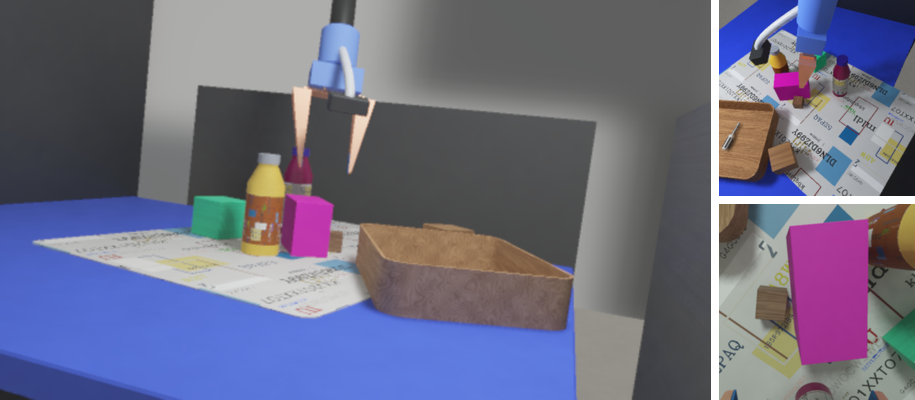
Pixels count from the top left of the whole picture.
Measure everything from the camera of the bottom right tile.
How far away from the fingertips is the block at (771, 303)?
0.098 m
